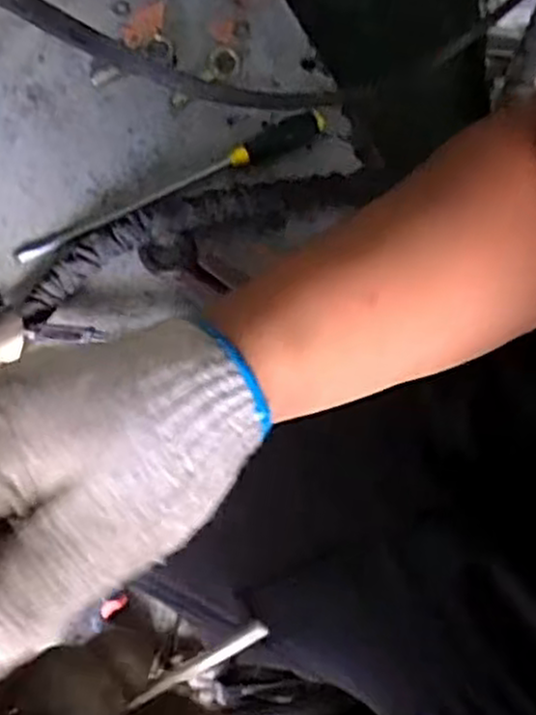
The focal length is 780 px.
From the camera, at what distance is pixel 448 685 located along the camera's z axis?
0.416 metres

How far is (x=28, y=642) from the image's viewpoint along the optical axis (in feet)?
0.774

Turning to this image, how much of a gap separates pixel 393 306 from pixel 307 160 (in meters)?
0.683

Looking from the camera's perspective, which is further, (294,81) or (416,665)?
(294,81)

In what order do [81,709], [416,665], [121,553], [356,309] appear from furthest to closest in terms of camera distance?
[416,665] → [356,309] → [81,709] → [121,553]

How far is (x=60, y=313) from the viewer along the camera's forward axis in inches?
35.68

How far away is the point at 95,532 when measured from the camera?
9.29 inches

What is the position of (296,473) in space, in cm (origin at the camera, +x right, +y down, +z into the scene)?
(1.7, 6.9, 46.5)

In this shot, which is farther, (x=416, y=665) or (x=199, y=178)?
(x=199, y=178)

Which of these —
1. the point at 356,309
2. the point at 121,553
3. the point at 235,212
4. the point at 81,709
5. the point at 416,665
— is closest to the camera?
the point at 121,553

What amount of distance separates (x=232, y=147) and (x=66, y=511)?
807 mm

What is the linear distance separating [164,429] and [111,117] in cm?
82.6

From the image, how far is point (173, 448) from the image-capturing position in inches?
9.76

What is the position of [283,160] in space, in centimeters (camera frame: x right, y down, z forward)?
(1.9, -24.7, 96.4)

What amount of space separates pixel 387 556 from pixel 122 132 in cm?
71.1

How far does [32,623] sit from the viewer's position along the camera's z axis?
9.14 inches

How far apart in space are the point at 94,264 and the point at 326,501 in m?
0.532

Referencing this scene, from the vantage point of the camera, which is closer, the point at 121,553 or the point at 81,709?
the point at 121,553

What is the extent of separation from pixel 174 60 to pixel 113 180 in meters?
0.191

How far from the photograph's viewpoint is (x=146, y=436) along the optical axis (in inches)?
9.60

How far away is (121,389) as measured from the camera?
24.4 cm

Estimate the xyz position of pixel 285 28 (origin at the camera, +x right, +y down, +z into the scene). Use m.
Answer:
(0.023, -0.439, 1.021)

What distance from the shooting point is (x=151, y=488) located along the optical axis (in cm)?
24.3
